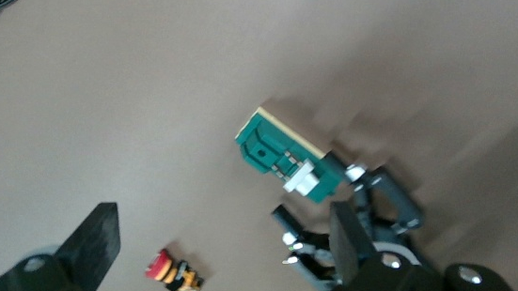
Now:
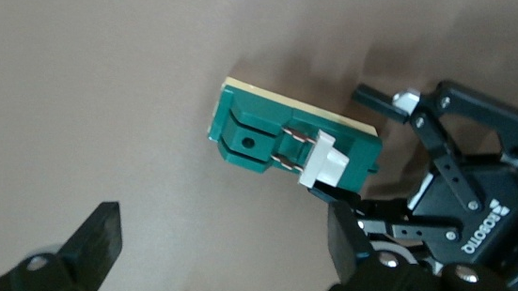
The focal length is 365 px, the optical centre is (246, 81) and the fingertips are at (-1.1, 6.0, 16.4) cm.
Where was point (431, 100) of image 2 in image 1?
[370, 177]
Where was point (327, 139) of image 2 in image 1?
[309, 166]
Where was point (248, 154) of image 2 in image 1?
[259, 160]
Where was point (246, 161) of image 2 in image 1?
[256, 164]
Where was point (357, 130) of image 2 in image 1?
[330, 165]
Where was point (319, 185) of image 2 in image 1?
[295, 192]
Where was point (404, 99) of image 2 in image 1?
[354, 169]
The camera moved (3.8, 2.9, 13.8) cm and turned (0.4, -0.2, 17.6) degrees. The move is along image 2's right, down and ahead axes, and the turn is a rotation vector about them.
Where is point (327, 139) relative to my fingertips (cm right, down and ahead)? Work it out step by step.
Same point in image 1: (309, 166)
Lens distortion: small
Corrected for the turn = (309, 166) rotated by (-0.4, 0.2, -17.6) degrees = (334, 145)
Shift in x = 334 - 327 = 7 px, too small to triangulate
Depth by eye ~ 23.7 cm
Right of the camera = (x - centre x) * depth / focal length = (327 - 246) * 23.7 / 365 = 5.3 cm
Down from the camera = (y - centre y) * depth / focal length = (139 - 81) * 23.7 / 365 = 3.8 cm
From the fingertips = (right, down, depth) - fingertips = (5.3, 3.8, 23.7) - (-1.1, 6.0, 16.4) = (6.4, -2.2, 7.3) cm
If I closed now, would that point be between the fingertips? no
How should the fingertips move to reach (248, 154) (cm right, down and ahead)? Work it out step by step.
Same point in image 1: (259, 160)
Lens distortion: small
Corrected for the turn = (259, 160) rotated by (-0.4, 0.2, -17.6) degrees = (284, 155)
Shift in x = 284 - 248 = 36 px
Pixels from centre = 284 - 246 = 38 px
Depth = (focal length * move right - pixels from centre * move ahead) / shift = (365 * 3.8 - 38 * 13.8) / 36 = (1387 - 524.4) / 36 = 862.6 / 36 = 24.0 cm
Right of the camera = (x - centre x) * depth / focal length = (248 - 246) * 24.0 / 365 = 0.1 cm
Down from the camera = (y - centre y) * depth / focal length = (154 - 81) * 24.0 / 365 = 4.8 cm
From the fingertips = (right, down, depth) - fingertips = (0.1, 4.8, 24.0) - (-1.1, 6.0, 16.4) = (1.2, -1.2, 7.6) cm
If I closed now, would that point be between the fingertips? no
